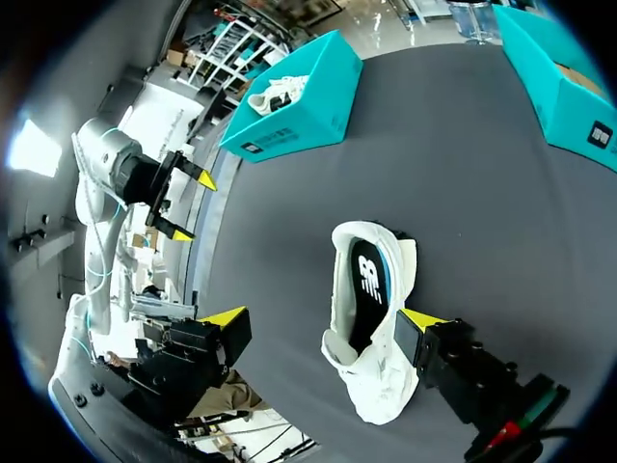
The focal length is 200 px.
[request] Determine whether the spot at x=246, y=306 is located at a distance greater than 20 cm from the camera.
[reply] yep
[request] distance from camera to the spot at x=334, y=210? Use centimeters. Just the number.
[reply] 36.9
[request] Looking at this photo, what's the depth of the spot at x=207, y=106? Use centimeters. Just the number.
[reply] 258.0
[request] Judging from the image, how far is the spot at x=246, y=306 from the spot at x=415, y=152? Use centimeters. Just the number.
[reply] 52.2
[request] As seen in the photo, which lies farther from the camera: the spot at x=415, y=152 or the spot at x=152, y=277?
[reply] spot at x=152, y=277
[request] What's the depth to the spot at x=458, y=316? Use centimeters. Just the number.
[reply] 20.8
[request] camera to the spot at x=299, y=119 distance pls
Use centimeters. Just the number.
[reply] 33.4
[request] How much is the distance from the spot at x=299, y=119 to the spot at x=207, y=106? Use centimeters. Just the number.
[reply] 365.2
